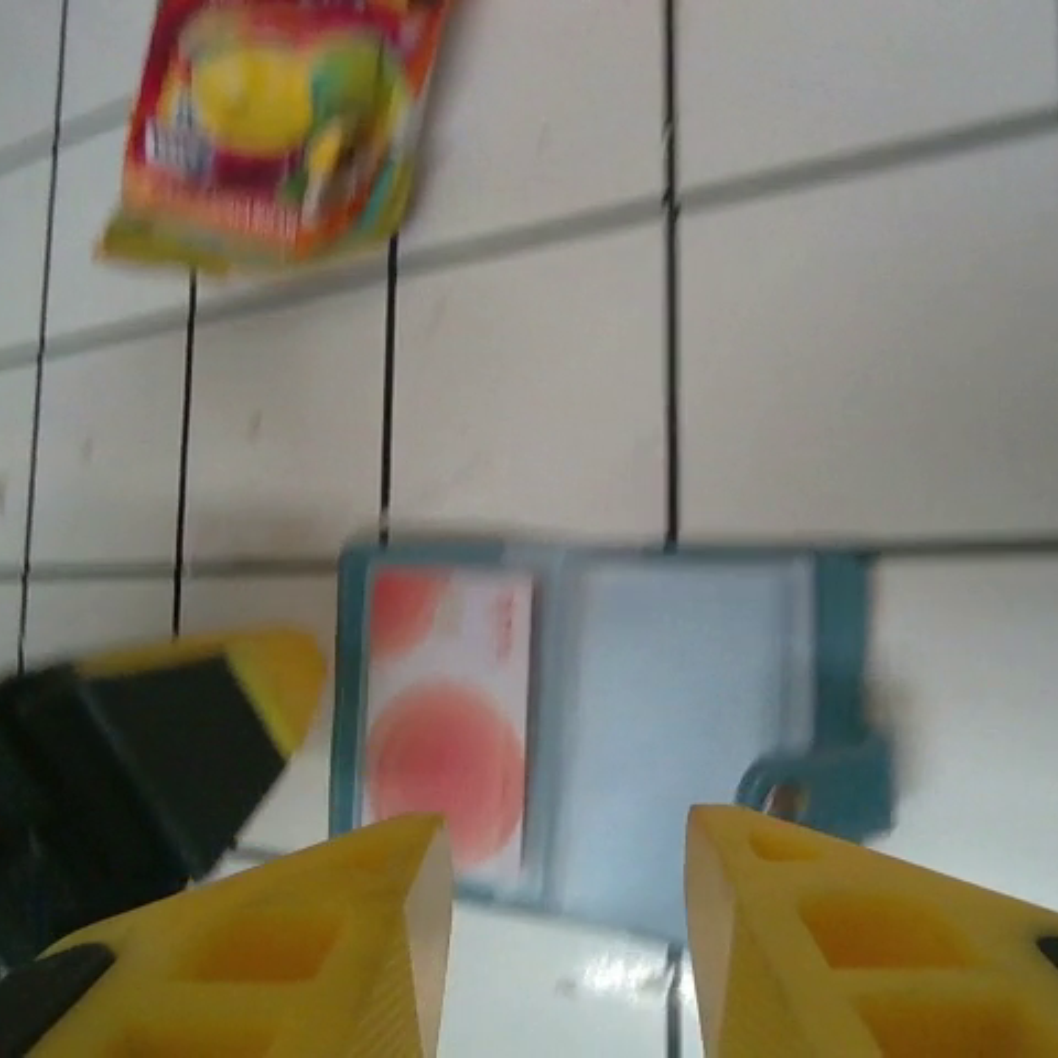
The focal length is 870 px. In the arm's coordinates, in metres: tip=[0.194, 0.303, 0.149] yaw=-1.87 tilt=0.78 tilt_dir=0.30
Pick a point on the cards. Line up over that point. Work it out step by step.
Cards: pixel (439, 715)
Going straight down, the gripper lands at: (814, 759)
Gap right in the picture: about -0.117 m
Gap up in the picture: about 0.008 m
Picture right, in the arm's axes = (cos(yaw), sin(yaw)) = (cos(-1.87), sin(-1.87)) = (-0.295, -0.956)
Picture up, in the arm's axes = (-sin(yaw), cos(yaw)) = (0.956, -0.295)
Move = gap right * picture right + gap up * picture up = -0.117 * (-0.295, -0.956) + 0.008 * (0.956, -0.295) = (0.042, 0.109) m
Target = tip + move = (0.194, 0.303) + (0.042, 0.109) = (0.236, 0.412) m
Distance to move = sqrt(0.042^2 + 0.109^2) = 0.117 m
Lined up already (within 0.02 m)? 0.117 >= 0.02, so no
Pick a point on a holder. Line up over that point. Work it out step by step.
Holder: pixel (691, 715)
Going straight down, the gripper lands at: (814, 759)
Gap right in the picture: about -0.037 m
Gap up in the picture: about 0.008 m
Picture right, in the arm's axes = (cos(yaw), sin(yaw)) = (cos(-1.87), sin(-1.87)) = (-0.295, -0.956)
Picture up, in the arm's axes = (-sin(yaw), cos(yaw)) = (0.956, -0.295)
Move = gap right * picture right + gap up * picture up = -0.037 * (-0.295, -0.956) + 0.008 * (0.956, -0.295) = (0.019, 0.033) m
Target = tip + move = (0.194, 0.303) + (0.019, 0.033) = (0.213, 0.336) m
Distance to move = sqrt(0.019^2 + 0.033^2) = 0.038 m
Lined up already (within 0.02 m)? 0.038 >= 0.02, so no
